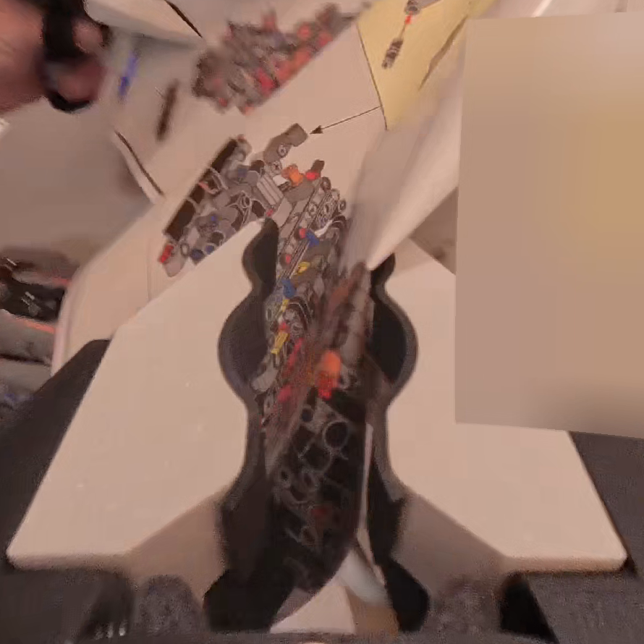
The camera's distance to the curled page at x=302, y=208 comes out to 166 millimetres.
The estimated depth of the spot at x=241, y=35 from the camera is 296 millimetres.
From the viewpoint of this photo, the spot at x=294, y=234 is 162 millimetres away.
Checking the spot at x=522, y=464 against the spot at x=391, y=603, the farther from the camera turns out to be the spot at x=391, y=603.
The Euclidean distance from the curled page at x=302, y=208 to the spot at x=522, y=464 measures 109 millimetres.
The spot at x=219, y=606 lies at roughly 138 millimetres from the camera.
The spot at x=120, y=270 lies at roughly 234 millimetres from the camera.
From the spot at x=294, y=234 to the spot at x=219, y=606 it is 93 millimetres.
